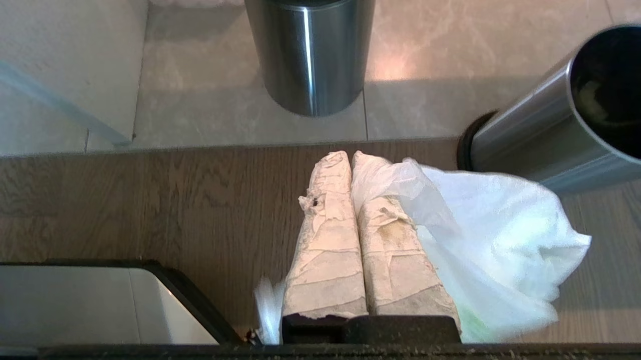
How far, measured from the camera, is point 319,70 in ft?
1.85

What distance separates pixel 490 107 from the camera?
72.8cm

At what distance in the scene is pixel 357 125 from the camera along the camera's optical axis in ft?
2.36

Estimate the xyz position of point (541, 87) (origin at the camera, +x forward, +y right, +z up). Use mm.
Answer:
(473, 327, 142)

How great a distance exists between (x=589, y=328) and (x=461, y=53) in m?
0.65

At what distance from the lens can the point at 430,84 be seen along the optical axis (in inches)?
29.29

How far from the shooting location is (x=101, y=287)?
40.4 centimetres

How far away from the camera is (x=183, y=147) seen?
2.333 ft

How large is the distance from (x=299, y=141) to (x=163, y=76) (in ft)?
1.18

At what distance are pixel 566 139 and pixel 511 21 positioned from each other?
1.679ft

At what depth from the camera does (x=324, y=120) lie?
28.48 inches

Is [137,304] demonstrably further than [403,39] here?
No

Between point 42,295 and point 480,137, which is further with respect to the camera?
point 480,137

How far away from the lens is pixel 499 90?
0.74 metres

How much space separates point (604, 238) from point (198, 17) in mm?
1047

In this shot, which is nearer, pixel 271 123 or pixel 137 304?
pixel 137 304

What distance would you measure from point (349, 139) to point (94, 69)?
512 mm

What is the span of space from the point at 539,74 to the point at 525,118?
1.158ft

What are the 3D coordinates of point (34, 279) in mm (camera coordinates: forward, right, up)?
(396, -349, -117)

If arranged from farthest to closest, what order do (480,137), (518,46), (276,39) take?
(518,46) → (480,137) → (276,39)

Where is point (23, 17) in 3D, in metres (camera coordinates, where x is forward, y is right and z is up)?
(0.463, -0.424, 0.238)

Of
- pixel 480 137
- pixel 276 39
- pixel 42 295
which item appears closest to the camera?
pixel 42 295

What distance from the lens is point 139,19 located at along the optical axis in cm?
75.9
